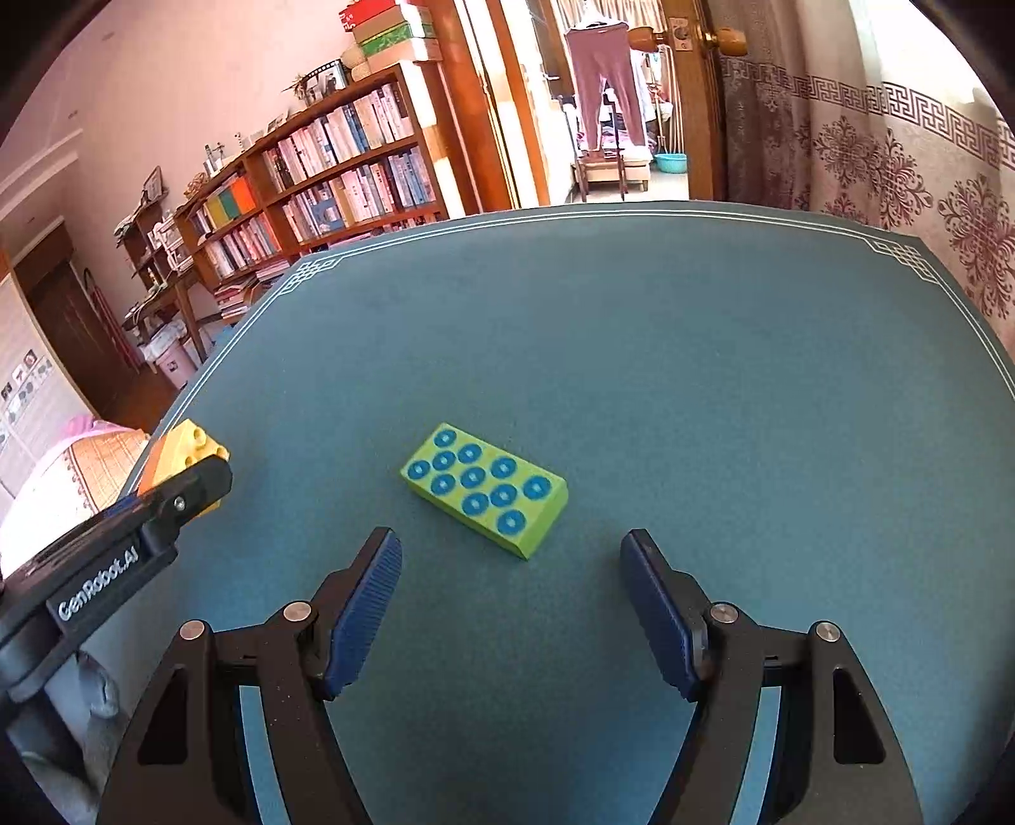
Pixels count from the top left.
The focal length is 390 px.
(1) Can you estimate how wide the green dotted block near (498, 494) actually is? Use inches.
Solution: About 1.2 in.
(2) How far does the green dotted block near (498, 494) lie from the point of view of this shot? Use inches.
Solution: About 5.3 in.
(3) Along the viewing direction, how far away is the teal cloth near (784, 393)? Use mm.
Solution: About 144 mm.
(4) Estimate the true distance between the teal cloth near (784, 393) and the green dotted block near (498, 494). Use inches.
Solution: About 5.3 in.
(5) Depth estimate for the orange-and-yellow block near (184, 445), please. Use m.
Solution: About 0.129 m.
